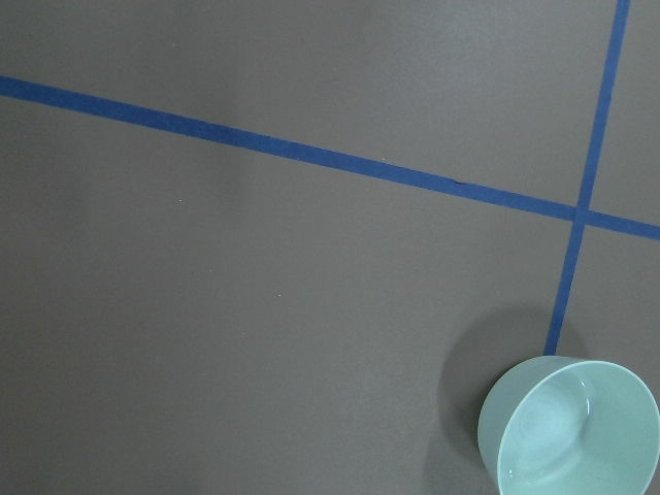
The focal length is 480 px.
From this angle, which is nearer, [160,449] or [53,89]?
[53,89]

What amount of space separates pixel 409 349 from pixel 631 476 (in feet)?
0.568

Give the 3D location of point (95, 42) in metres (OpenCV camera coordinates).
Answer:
(-0.128, -0.113, 0.260)

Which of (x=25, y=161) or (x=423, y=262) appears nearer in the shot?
(x=25, y=161)

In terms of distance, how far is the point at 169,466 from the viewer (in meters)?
0.295

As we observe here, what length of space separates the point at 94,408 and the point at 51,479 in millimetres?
49

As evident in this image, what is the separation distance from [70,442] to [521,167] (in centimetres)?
33.0

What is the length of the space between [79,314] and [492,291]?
0.851ft

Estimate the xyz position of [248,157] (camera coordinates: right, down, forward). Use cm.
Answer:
(-4.9, -5.5, 28.3)

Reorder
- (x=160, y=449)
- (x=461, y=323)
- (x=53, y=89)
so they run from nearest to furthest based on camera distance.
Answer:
(x=53, y=89) → (x=160, y=449) → (x=461, y=323)

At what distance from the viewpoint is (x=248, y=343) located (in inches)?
11.66

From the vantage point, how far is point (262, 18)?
27.6cm

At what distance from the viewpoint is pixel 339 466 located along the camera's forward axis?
31.7cm

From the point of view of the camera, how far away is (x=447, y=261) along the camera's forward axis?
1.039ft

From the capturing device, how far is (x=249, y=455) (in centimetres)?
30.4

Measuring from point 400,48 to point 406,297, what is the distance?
6.15 inches

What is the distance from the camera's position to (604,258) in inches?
13.41

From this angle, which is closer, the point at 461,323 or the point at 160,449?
the point at 160,449

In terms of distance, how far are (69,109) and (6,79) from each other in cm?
3.4

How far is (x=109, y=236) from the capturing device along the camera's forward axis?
0.896 ft

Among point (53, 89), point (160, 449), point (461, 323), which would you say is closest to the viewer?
point (53, 89)

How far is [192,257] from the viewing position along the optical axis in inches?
11.16

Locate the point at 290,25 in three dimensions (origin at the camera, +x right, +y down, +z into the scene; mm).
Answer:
(-23, -131, 280)
